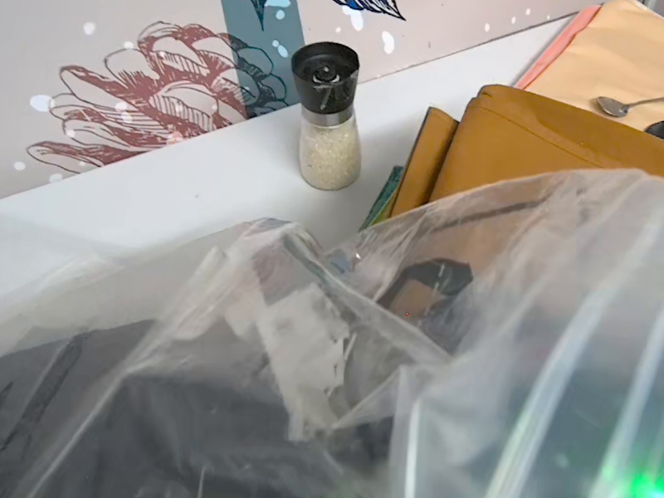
Taking depth into account, the spot at (x=404, y=151) and the spot at (x=602, y=43) are 34.8 cm apart.
The spot at (x=626, y=94) lies at roughly 64.5 cm from the camera.
The distance separating the spot at (x=361, y=158) and the spot at (x=339, y=70) is roughly 12.7 cm.
In this image, the depth of the spot at (x=524, y=139) is roughly 41.4 cm.
Between the spot at (x=568, y=146) and the spot at (x=524, y=139), the distance is 3.7 cm.
